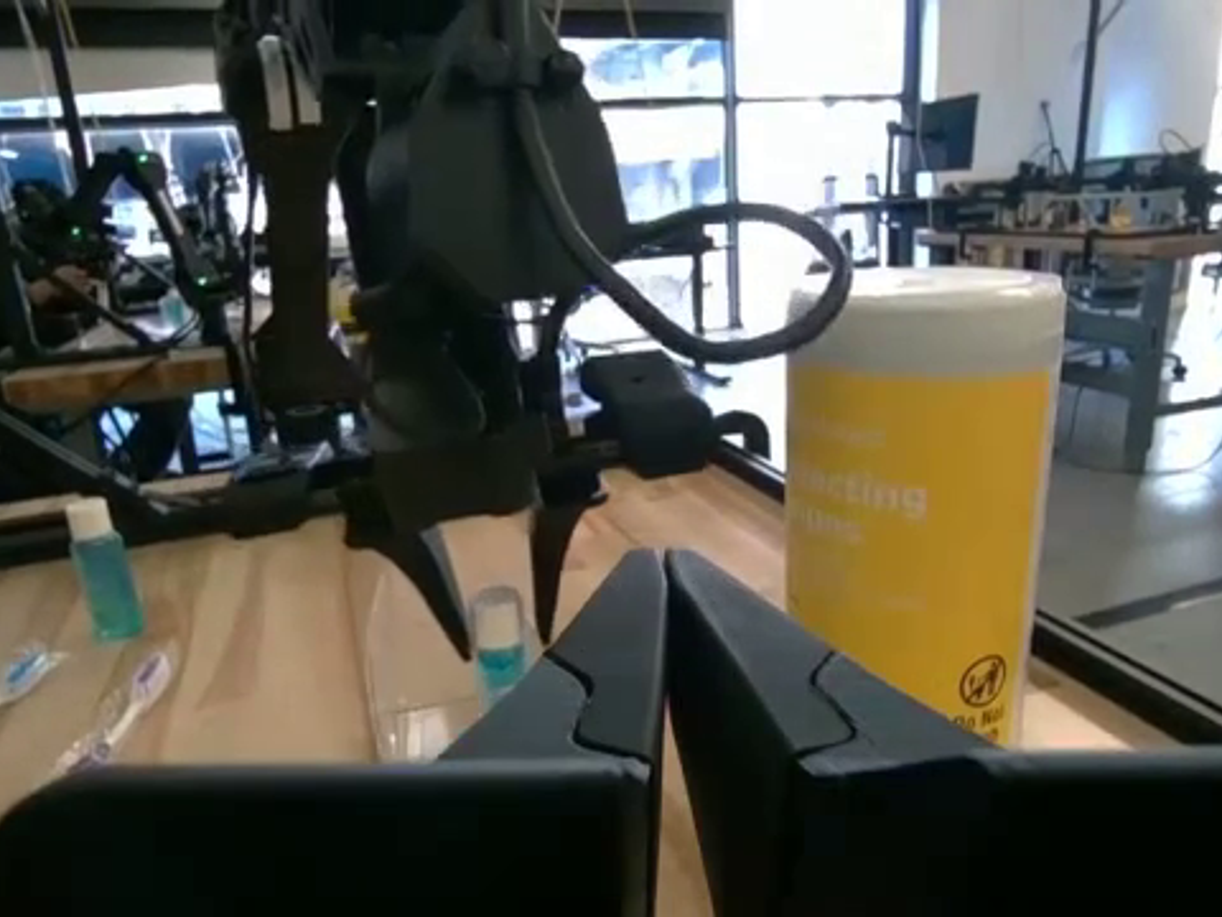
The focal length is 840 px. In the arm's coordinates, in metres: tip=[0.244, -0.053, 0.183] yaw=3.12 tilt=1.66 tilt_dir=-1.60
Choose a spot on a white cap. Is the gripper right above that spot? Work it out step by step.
White cap: pixel (495, 635)
Going straight down, the gripper lands: below the picture
Gap right in the picture ≈ -0.063 m
Gap up in the picture ≈ 0.215 m
Picture right, in the arm's axes = (cos(yaw), sin(yaw)) = (cos(3.12), sin(3.12)) = (-1.000, 0.022)
Picture up, in the arm's axes = (-sin(yaw), cos(yaw)) = (-0.022, -1.000)
Move = gap right × picture right + gap up × picture up = -0.063 × (-1.000, 0.022) + 0.215 × (-0.022, -1.000) = (0.058, -0.216) m
Target = tip + move = (0.244, -0.053) + (0.058, -0.216) = (0.302, -0.269) m
Distance to move = √(0.058² + (-0.216)²) = 0.224 m
Lined up (within 0.02 m)? 0.224 ≥ 0.02, so no
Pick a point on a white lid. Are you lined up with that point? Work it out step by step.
White lid: pixel (938, 327)
Going straight down, the gripper lands: below the picture
Gap right in the picture ≈ 0.109 m
Gap up in the picture ≈ 0.188 m
Picture right, in the arm's axes = (cos(yaw), sin(yaw)) = (cos(3.12), sin(3.12)) = (-1.000, 0.022)
Picture up, in the arm's axes = (-sin(yaw), cos(yaw)) = (-0.022, -1.000)
Move = gap right × picture right + gap up × picture up = 0.109 × (-1.000, 0.022) + 0.188 × (-0.022, -1.000) = (-0.113, -0.186) m
Target = tip + move = (0.244, -0.053) + (-0.113, -0.186) = (0.131, -0.239) m
Distance to move = √((-0.113)² + (-0.186)²) = 0.218 m
Lined up (within 0.02 m)? 0.218 ≥ 0.02, so no
